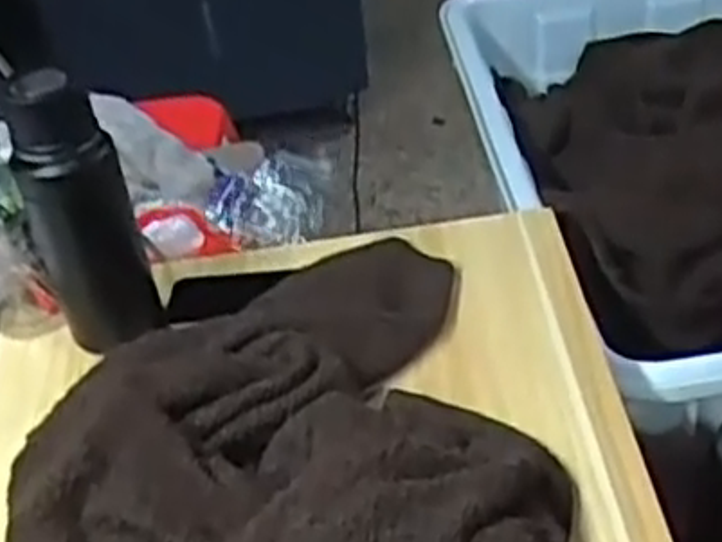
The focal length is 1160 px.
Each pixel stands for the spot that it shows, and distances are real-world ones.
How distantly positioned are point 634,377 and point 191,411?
39.9cm

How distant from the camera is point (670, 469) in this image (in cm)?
101.0

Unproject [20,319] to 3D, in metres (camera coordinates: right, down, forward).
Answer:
(-0.303, 0.046, 1.066)

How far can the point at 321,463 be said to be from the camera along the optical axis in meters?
0.744

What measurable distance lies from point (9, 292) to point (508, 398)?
0.458m

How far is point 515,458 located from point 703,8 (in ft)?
4.271

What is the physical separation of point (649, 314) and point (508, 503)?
0.447 m

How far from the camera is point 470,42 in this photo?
149.4 centimetres

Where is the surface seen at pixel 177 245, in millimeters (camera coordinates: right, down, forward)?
(-189, -24, 1229)

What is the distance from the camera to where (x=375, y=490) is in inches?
28.53

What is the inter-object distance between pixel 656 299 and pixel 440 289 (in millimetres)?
252

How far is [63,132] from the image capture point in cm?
91.3

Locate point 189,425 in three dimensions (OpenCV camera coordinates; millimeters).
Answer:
(-121, 111, 832)

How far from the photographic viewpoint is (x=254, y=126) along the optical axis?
2567mm

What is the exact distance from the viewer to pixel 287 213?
3.800ft

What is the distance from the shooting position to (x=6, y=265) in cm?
102.7

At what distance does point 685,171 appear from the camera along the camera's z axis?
1128 mm
